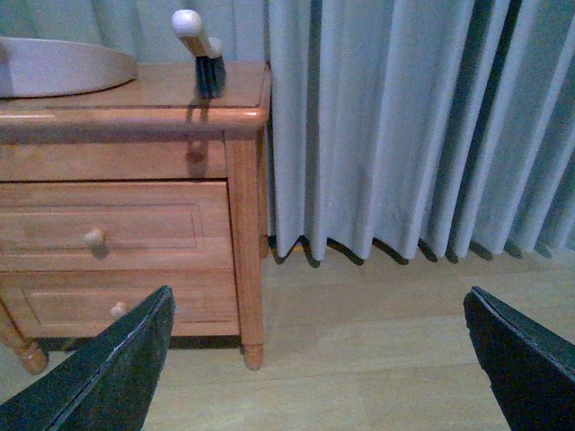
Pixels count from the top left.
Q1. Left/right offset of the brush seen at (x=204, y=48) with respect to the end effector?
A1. left 11.4 centimeters

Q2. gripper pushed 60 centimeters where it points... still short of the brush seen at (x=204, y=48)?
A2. no

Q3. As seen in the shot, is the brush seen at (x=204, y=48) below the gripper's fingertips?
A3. no

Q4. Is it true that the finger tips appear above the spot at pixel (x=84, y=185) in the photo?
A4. no

